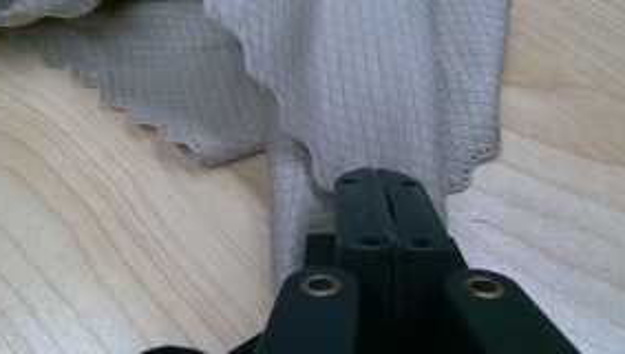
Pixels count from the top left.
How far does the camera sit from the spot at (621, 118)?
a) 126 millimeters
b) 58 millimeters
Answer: a
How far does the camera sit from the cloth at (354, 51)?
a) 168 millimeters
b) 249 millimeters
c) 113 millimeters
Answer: c
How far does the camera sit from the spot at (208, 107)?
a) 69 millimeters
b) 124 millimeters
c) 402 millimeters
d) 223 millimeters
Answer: b
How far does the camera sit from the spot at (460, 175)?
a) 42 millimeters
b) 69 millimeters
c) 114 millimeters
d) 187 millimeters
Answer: c
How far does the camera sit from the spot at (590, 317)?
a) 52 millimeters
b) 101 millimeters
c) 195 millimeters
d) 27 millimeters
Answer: b
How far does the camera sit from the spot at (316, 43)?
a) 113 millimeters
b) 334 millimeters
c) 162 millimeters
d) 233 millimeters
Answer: a
